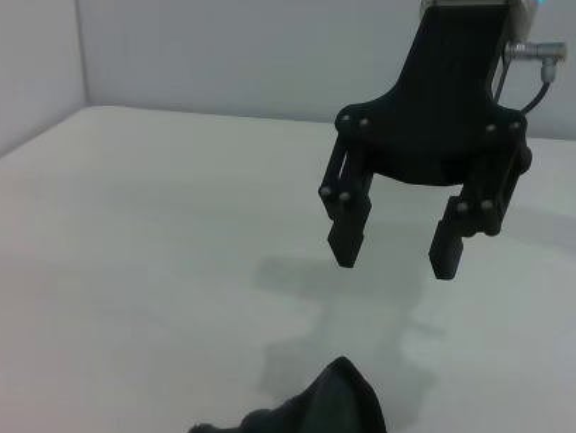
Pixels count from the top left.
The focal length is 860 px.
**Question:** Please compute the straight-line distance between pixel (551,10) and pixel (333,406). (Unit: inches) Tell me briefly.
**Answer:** distance from pixel (551,10) to pixel (333,406) is roughly 21.2 inches

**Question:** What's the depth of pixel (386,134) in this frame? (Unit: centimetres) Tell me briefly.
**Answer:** Pixel (386,134) sits 39.5 centimetres from the camera.

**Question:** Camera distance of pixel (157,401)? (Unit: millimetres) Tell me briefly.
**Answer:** Pixel (157,401) lies at roughly 451 millimetres from the camera.

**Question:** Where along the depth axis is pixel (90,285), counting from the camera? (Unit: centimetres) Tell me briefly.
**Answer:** Seen from the camera, pixel (90,285) lies at a depth of 56.7 centimetres.

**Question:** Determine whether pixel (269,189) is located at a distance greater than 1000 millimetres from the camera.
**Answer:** No

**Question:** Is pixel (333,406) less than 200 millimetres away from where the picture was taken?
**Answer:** No

